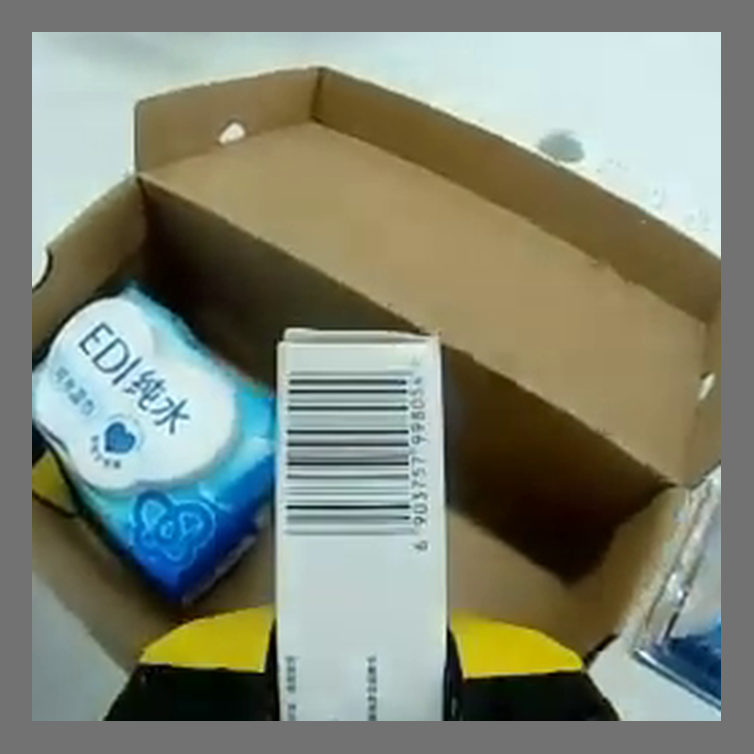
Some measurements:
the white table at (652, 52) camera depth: 20.6 in
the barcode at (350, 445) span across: 0.9 in
